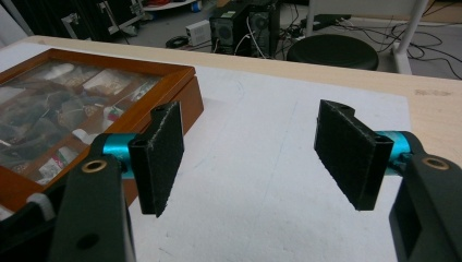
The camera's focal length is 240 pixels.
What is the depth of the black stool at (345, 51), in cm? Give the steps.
Real size ~ 28.7 cm
Edge pixels: (293, 45), (378, 55)
Size in pixels = sqrt((378 - 293)**2 + (55 - 45)**2) = 86 px
Distance from the camera = focal length * real size / size in pixels = 240 * 28.7 / 86 = 80.1 cm
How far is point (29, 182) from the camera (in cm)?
17.3
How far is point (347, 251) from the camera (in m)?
0.173
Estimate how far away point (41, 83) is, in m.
0.297
